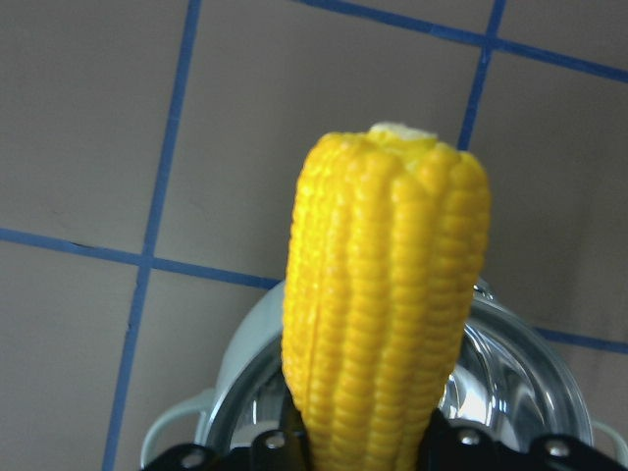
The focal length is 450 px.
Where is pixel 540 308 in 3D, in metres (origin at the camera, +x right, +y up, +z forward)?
(0.199, -0.066, 0.407)

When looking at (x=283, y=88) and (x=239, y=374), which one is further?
(x=283, y=88)

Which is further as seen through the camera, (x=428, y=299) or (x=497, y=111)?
(x=497, y=111)

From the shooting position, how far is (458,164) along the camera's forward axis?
0.10 meters

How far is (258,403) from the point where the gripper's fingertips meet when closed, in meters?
0.13

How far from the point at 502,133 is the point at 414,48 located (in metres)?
0.10

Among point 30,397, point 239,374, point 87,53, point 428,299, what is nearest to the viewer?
point 428,299

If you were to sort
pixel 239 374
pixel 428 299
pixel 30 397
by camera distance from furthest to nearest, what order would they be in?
pixel 30 397 > pixel 239 374 > pixel 428 299

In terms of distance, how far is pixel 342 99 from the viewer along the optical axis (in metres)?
0.38

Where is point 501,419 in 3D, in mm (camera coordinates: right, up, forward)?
(137, -138, 339)

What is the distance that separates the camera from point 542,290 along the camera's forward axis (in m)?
0.41

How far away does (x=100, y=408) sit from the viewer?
391mm

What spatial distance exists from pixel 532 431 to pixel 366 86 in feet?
0.94

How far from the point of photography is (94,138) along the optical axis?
369 mm

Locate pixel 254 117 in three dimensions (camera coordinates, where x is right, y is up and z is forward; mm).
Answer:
(-53, 97, 375)

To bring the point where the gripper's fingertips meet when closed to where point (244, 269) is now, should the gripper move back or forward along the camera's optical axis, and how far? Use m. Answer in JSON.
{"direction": "forward", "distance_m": 0.226}

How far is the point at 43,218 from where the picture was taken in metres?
0.37

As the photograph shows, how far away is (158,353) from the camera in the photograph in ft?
1.28

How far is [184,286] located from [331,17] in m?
0.25

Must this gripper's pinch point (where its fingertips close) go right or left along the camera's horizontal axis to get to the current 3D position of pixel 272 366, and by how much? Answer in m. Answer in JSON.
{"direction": "left", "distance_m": 0.039}

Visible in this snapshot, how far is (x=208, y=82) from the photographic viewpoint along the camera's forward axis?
37.0 cm

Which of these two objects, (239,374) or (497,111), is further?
(497,111)

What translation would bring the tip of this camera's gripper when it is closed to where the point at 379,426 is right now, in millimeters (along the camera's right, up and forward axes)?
(3, 13, -52)

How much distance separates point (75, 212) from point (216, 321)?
147mm

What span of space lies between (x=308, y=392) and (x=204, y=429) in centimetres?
19.2

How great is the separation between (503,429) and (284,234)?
228mm

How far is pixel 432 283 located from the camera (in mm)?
98
